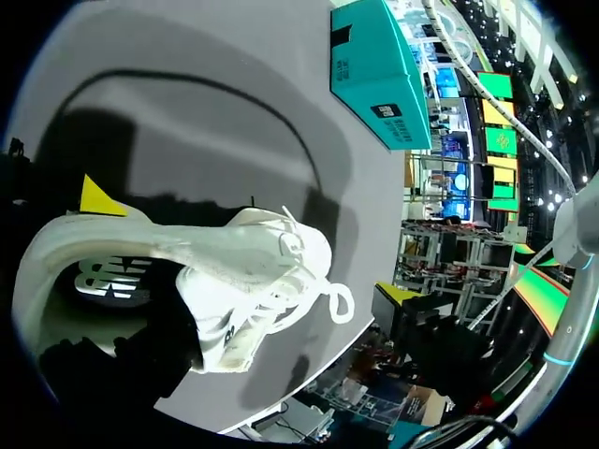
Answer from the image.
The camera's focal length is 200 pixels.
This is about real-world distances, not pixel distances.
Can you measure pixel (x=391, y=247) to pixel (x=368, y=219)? 311mm
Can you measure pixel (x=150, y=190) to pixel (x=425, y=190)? 4446mm
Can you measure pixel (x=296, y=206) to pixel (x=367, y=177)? 249mm
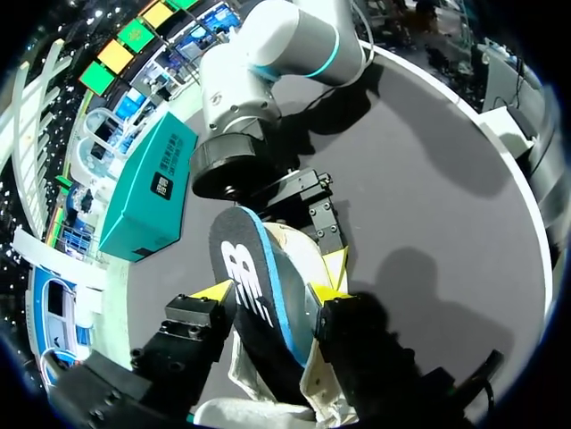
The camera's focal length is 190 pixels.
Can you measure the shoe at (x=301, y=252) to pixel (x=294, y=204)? 53mm
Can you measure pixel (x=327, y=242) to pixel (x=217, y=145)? 119mm
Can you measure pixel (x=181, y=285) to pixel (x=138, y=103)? 6789mm
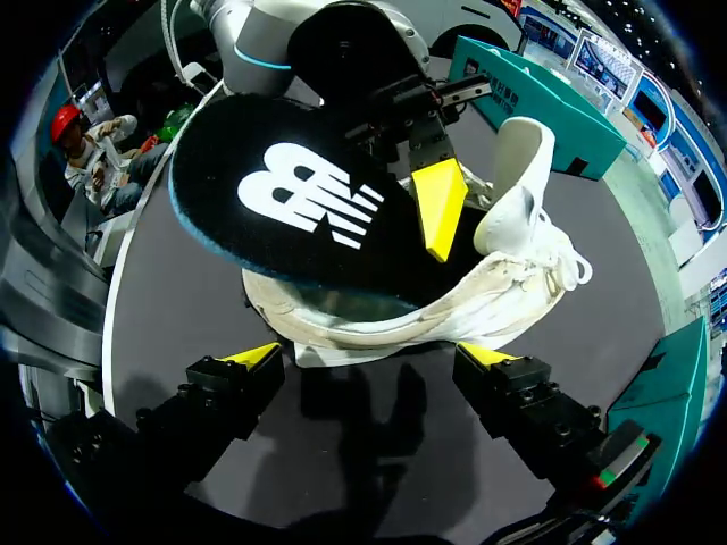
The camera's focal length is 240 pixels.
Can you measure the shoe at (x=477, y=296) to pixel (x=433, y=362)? 96mm
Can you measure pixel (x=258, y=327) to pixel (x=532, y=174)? 217mm
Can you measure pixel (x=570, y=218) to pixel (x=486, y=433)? 330mm
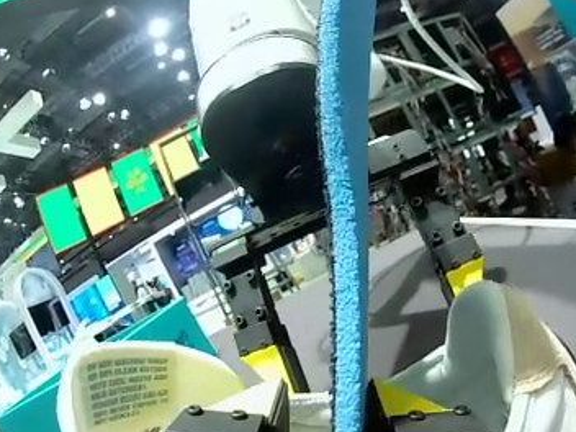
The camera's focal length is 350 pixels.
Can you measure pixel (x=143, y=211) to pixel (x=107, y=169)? 1245mm
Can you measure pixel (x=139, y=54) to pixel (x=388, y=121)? 4794mm
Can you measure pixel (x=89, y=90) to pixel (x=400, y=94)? 5560mm
